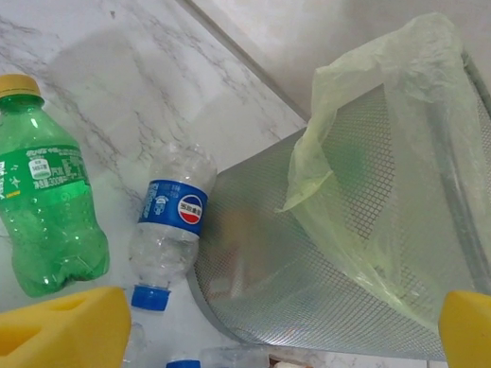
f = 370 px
<question>If I tell you to grab whichever is farther left in the image, which do you take, the blue-labelled bottle @ [173, 218] or the yellow cap @ [15, 86]?</question>
<answer>The yellow cap</answer>
<question>Which side of the photo is the yellow cap @ [15, 86] on, left or right?</question>
<answer>Left</answer>
